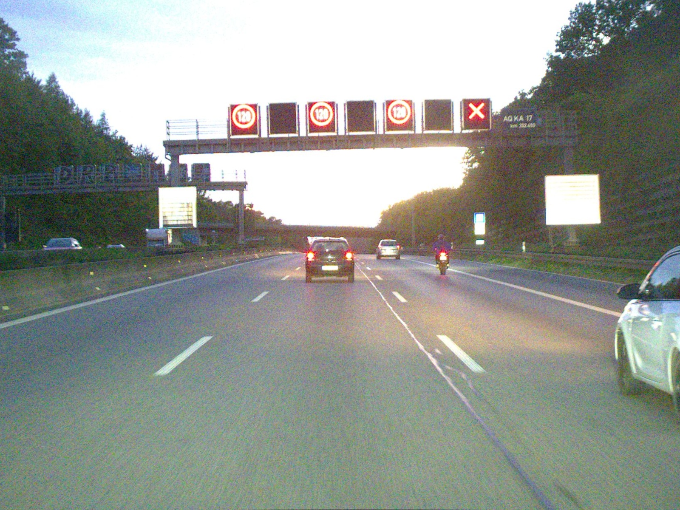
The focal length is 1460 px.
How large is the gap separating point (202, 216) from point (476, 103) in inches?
571

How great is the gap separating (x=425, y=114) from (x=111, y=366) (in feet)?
180

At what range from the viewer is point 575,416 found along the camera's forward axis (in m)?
12.4

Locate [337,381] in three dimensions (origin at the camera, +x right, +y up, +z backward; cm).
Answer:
(-3, -132, -1523)

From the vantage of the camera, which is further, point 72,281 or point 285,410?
point 72,281

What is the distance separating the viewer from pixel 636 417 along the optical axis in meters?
12.2

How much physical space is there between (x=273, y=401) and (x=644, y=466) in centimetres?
461

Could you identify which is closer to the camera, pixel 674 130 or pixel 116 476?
pixel 116 476

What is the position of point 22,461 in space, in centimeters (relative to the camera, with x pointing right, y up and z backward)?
(-216, -140, -992)

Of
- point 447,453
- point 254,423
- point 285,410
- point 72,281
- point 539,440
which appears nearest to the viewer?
point 447,453

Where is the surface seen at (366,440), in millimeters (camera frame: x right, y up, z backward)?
(197, -1378, -10873)

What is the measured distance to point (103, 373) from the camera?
16.2m

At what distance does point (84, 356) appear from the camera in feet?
60.7

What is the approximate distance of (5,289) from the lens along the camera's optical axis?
27.2 metres

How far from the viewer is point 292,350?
19208mm

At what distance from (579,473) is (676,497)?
0.89m

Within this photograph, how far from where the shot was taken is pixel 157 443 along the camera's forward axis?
10812 millimetres

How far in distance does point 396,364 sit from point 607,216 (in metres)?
55.4

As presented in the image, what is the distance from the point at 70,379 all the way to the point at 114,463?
19.3 feet

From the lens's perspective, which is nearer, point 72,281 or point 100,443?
point 100,443

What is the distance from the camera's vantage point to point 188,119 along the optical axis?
71.6 metres

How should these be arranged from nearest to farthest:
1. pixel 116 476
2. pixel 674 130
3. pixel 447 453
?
pixel 116 476
pixel 447 453
pixel 674 130

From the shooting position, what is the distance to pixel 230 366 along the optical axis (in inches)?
670
